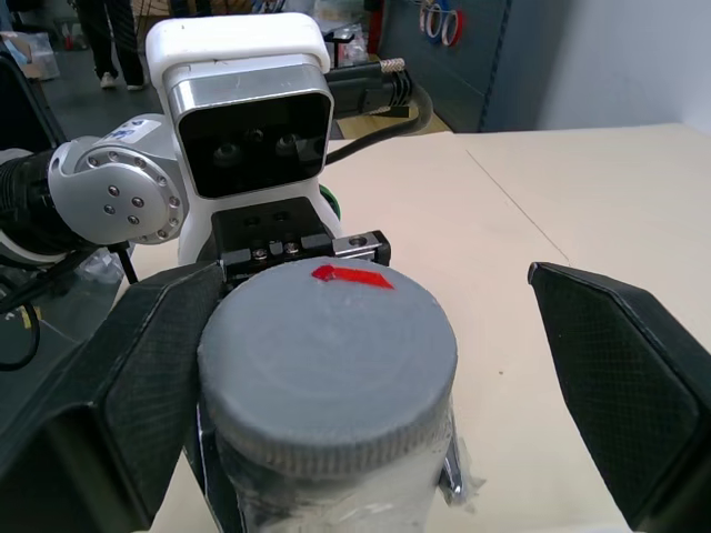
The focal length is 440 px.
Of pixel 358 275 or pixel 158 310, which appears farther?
pixel 358 275

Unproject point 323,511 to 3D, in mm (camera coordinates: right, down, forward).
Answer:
(-4, 41, 73)

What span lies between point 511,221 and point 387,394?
420 mm

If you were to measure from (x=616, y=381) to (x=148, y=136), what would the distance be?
0.712 ft

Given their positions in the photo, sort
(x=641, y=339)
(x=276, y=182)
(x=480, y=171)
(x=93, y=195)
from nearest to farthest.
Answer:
1. (x=641, y=339)
2. (x=276, y=182)
3. (x=93, y=195)
4. (x=480, y=171)

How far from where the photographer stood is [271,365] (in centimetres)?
7.5

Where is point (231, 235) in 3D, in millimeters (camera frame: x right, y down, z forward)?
(-39, -10, 145)

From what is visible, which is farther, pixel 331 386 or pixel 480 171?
pixel 480 171

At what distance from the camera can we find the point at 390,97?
15.0 cm

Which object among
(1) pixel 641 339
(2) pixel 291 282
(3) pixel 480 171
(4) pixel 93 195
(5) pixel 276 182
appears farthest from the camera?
(3) pixel 480 171

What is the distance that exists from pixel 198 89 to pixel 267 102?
1.7 centimetres

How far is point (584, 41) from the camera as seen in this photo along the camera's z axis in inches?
33.72

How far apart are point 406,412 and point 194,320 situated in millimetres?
39

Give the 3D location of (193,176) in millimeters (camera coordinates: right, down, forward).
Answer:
(-47, -27, 133)

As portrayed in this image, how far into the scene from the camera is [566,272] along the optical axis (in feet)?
0.289

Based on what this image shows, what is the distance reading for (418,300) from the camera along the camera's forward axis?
8.9 centimetres

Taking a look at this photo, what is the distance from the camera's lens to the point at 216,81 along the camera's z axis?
0.112m

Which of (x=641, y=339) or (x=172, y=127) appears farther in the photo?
(x=172, y=127)

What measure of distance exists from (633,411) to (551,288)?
0.032 m

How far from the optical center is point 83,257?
0.272m

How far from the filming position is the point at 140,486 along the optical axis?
6.1cm

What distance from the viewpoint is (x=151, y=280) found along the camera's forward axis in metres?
0.075
